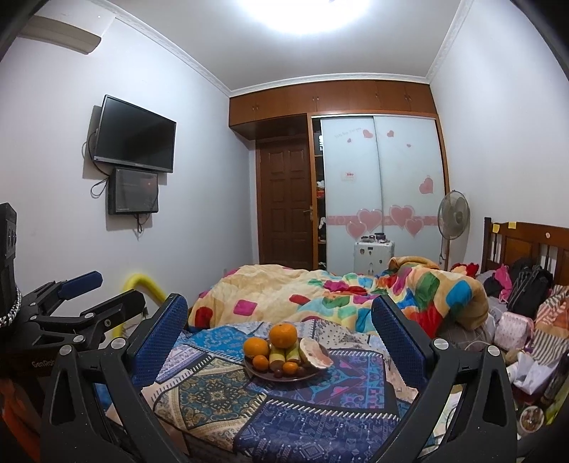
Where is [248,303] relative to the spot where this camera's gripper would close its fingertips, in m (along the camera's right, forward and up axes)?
(-0.125, 0.764, -0.247)

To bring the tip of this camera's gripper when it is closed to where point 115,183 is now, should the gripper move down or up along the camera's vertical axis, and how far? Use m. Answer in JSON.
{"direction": "up", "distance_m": 0.356}

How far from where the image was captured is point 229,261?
2.567 metres

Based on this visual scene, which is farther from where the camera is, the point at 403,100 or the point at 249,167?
the point at 249,167

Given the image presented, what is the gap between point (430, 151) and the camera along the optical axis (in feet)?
6.056

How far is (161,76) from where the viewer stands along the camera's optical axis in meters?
1.304

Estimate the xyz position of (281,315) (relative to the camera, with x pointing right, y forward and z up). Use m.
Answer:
(0.011, 0.811, -0.303)

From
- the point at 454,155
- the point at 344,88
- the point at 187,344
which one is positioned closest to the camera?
the point at 187,344

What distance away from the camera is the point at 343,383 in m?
0.360

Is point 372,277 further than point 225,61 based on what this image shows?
No

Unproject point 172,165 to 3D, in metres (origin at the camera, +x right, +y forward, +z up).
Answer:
(-0.827, 1.522, 0.556)

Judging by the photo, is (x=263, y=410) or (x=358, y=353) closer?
(x=263, y=410)

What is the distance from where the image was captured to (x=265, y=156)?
10.056 ft

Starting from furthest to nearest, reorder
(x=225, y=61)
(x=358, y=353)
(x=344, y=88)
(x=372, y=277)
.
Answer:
(x=344, y=88) > (x=225, y=61) > (x=372, y=277) > (x=358, y=353)

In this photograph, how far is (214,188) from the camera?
228.0 cm

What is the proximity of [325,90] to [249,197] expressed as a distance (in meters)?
1.806

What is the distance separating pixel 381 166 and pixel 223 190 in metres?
1.777

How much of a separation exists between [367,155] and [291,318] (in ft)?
6.537

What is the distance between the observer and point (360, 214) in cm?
218.6

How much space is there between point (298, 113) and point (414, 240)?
189.6 centimetres

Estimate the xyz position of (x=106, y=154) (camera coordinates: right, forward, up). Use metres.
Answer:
(-1.004, 0.929, 0.478)

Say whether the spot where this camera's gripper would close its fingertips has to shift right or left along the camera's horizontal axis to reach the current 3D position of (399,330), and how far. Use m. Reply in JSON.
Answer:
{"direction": "right", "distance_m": 0.053}

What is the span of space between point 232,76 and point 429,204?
2619 mm

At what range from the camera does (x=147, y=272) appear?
1375mm

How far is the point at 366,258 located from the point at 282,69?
7.231 ft

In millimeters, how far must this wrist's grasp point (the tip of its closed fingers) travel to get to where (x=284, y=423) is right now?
301

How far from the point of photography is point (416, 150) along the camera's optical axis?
1902 millimetres
